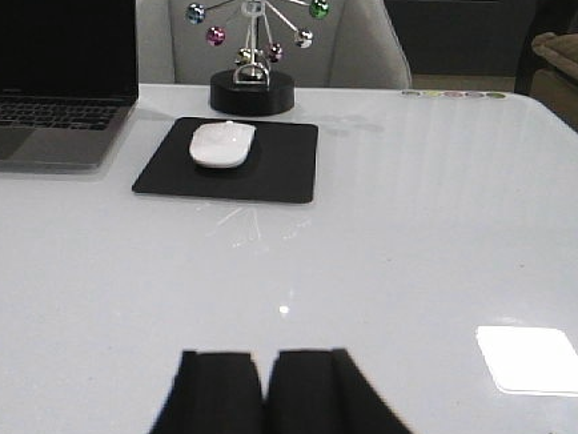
Operator: Can you see whether the spot at (x=195, y=384) or the spot at (x=41, y=346) is farther from the camera?
Robot: the spot at (x=41, y=346)
Operator: What is the distance between the camera and the mouse @ (x=221, y=143)?
Robot: 63.7 cm
Operator: Estimate how far from the lens the spot at (x=516, y=181) is.
Robot: 64.4 cm
Operator: How far is the mouse @ (x=221, y=143) away from the spot at (x=195, y=384)?
Robot: 54.4 cm
Operator: What's the distance to the spot at (x=349, y=169) from the camera position?
Robot: 65.3 cm
Operator: Is it the case that the spot at (x=220, y=205) lies farther from the camera than the spot at (x=296, y=414)? Write 1 for yes and 0 for no.
Robot: 1
